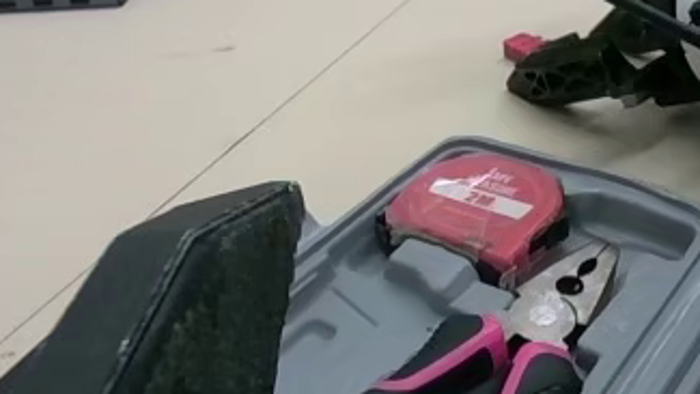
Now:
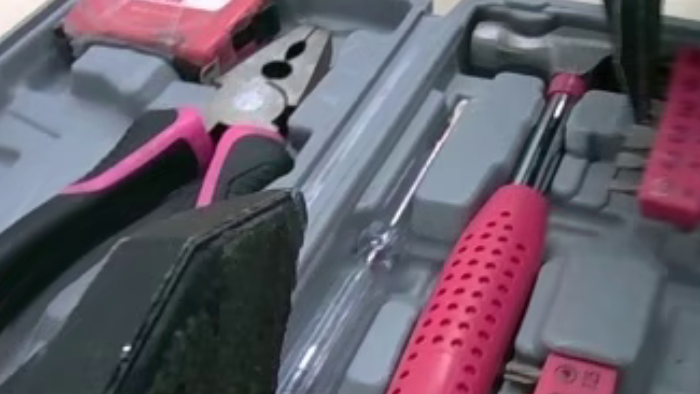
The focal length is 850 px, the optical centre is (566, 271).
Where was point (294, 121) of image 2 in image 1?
[583, 342]
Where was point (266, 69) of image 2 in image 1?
[559, 284]
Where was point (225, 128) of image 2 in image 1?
[522, 341]
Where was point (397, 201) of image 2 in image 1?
out of view
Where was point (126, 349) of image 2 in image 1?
on the gripper
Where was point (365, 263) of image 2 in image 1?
out of view
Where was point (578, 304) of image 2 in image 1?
out of view
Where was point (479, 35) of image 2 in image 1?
out of view
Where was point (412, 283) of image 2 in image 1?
out of view
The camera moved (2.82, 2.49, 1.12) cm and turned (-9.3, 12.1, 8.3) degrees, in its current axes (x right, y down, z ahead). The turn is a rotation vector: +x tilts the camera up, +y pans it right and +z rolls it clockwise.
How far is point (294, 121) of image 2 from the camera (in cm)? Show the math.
Same point in image 1: (583, 342)
Lens distortion: small
Corrected for the turn = (583, 342) rotated by (9.3, -12.1, -8.3) degrees = (402, 214)
Shift in x = 402 − 294 = 108 px
Pixels from centre = 402 − 566 = -164 px
Depth = (focal length × move right − pixels from centre × move ahead) ÷ shift = (850 × 2.82 − (-164) × 1.12) ÷ 108 = (2397 − (-183.68)) ÷ 108 = 2580.68 ÷ 108 = 23.9 cm
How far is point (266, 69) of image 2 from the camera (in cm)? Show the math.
Same point in image 1: (559, 284)
Lens distortion: small
Corrected for the turn = (559, 284) rotated by (9.3, -12.1, -8.3) degrees = (367, 158)
Shift in x = 367 − 266 = 101 px
Pixels from centre = 367 − 566 = -199 px
Depth = (focal length × move right − pixels from centre × move ahead) ÷ shift = (850 × 2.82 − (-199) × 1.12) ÷ 101 = (2397 − (-222.88)) ÷ 101 = 2619.88 ÷ 101 = 25.9 cm
